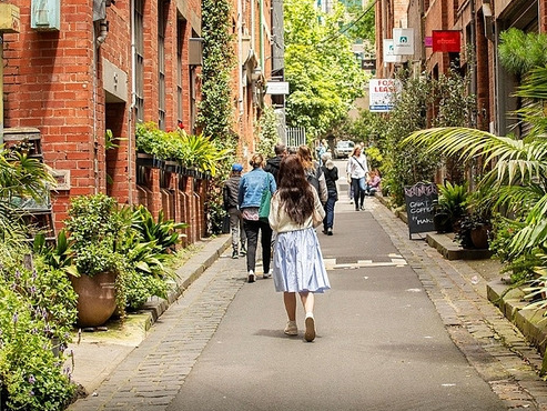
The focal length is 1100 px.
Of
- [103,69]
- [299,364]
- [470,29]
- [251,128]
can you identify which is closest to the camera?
[299,364]

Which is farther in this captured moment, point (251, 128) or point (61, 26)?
point (251, 128)

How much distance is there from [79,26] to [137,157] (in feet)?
13.9

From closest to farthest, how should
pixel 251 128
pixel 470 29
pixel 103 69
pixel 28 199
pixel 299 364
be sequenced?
pixel 299 364, pixel 28 199, pixel 103 69, pixel 470 29, pixel 251 128

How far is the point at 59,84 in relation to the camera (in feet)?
40.7

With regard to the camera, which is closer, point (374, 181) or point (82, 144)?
point (82, 144)

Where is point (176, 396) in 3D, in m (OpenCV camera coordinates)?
(-0.70, 1.39, 8.04)

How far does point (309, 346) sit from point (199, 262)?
6.95 m

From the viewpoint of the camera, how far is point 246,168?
32.0 meters

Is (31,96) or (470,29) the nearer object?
(31,96)

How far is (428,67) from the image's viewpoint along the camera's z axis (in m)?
28.4

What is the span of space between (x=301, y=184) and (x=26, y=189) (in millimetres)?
2857

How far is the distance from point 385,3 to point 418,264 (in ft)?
111

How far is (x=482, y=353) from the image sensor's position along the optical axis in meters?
9.31

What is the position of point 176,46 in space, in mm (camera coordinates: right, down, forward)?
(-1802, -2973, 20611)

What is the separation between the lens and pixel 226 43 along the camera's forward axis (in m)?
25.3

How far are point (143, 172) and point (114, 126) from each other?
1.95m

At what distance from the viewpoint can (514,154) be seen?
948cm

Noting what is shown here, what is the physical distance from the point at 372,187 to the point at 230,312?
2910 centimetres

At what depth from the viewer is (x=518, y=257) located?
1037 cm

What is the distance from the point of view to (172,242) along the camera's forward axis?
1355cm

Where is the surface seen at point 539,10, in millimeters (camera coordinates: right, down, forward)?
(3464, -2534, 14260)

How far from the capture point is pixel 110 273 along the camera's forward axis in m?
10.5
